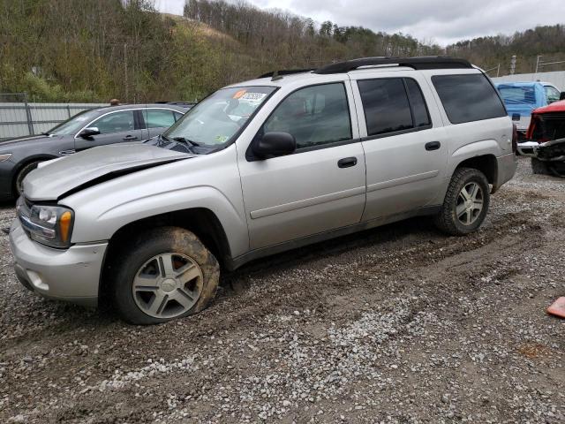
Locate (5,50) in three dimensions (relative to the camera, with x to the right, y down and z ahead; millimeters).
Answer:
(-11420, -6648, 17922)

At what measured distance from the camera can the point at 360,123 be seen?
3889 millimetres

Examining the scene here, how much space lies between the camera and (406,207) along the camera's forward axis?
14.3ft

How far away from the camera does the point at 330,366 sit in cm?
268

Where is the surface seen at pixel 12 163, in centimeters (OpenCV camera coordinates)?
(-423, -75, 681)

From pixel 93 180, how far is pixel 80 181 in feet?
0.26

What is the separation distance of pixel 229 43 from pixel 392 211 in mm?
49085

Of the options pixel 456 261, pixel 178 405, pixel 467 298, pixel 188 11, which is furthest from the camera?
pixel 188 11

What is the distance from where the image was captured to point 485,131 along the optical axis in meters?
4.74

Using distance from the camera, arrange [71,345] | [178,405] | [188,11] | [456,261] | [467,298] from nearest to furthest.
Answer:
1. [178,405]
2. [71,345]
3. [467,298]
4. [456,261]
5. [188,11]

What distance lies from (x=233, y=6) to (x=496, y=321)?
73660mm

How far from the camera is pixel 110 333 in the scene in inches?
121

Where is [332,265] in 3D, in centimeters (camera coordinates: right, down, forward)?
(48, 51, 416)

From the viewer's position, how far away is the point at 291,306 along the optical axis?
11.2 feet

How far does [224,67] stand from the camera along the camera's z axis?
29281 millimetres

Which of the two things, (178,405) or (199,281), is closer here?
(178,405)

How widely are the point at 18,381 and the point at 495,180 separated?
4.87 meters

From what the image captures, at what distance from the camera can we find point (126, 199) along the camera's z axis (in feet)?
9.39

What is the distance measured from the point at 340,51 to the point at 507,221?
186 ft

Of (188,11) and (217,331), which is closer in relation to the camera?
(217,331)

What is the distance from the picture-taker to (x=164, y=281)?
3105mm

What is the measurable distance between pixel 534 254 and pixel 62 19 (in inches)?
917

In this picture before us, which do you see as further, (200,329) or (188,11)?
(188,11)
